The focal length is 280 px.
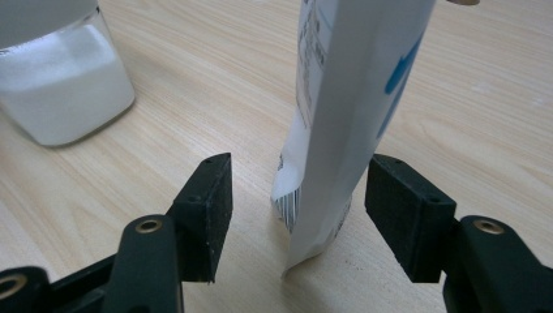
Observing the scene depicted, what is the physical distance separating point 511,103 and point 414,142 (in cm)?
10.5

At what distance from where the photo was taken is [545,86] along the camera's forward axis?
0.793ft

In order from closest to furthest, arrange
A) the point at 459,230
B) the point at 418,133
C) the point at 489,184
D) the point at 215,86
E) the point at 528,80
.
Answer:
the point at 459,230 < the point at 489,184 < the point at 418,133 < the point at 215,86 < the point at 528,80

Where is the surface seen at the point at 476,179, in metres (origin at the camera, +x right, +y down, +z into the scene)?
(0.126, 0.015, 0.176)

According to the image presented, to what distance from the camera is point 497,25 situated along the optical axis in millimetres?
311

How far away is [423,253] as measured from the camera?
0.072m

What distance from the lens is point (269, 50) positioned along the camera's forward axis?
257 mm

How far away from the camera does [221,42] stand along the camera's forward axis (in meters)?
0.262

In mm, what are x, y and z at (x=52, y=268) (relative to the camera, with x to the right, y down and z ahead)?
(-106, 53, 133)

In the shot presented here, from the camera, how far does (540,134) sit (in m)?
0.203

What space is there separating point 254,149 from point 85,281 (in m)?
0.131

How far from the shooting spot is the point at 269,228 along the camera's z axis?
15.2 centimetres

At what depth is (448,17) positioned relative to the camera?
0.318m

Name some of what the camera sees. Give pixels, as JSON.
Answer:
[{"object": "pouch", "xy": [346, 106]}]

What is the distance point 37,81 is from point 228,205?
132mm

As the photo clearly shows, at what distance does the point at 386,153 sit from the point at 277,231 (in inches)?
3.56

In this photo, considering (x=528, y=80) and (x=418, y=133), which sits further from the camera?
(x=528, y=80)
